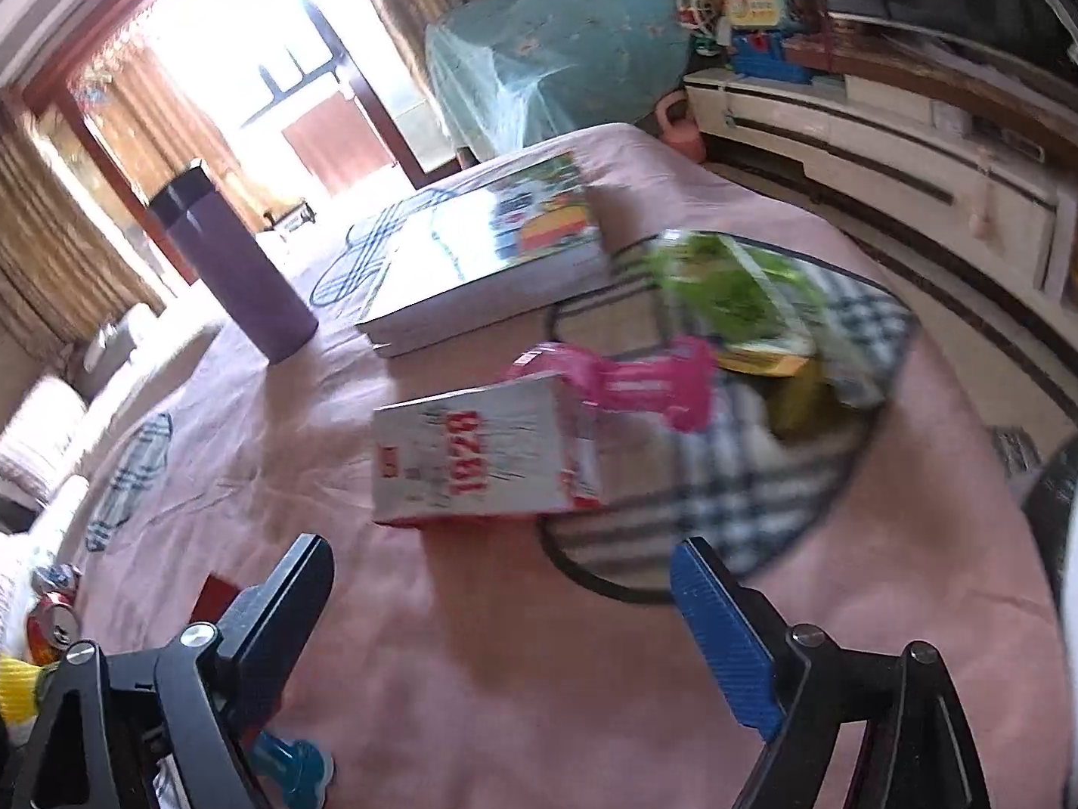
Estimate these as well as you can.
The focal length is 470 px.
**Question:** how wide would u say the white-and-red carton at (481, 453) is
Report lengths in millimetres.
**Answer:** 47 mm.

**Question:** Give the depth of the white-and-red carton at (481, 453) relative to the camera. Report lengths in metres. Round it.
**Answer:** 0.17 m.

